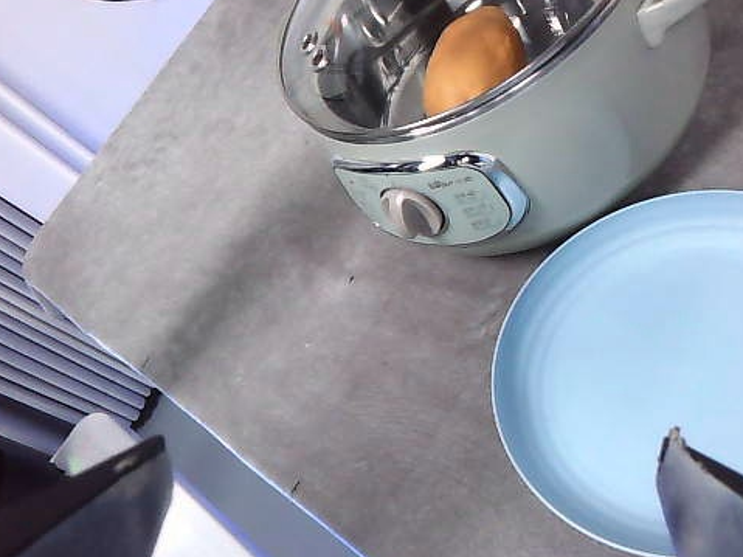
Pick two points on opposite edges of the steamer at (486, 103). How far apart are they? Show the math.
Actual size ≈ 23.9 cm
Opposite edges: (287, 103), (697, 103)
Size in the image = 697 - 287 = 410 px
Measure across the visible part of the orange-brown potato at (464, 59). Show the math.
Actual size ≈ 6.2 cm
Opposite edges: (424, 82), (515, 30)
Size in the image = √((515 - 424)² + (82 - 30)²) = 105 px
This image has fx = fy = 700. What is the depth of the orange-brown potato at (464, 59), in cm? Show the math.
Depth = focal length · actual size / size in the image = 700 · 6.2 / 105 = 41.3 cm
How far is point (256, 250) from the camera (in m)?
0.601
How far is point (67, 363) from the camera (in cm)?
156.5
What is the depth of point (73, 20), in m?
1.337
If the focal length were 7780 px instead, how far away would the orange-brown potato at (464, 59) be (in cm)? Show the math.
Depth = focal length · actual size / size in the image = 7780 · 6.2 / 105 = 459.4 cm
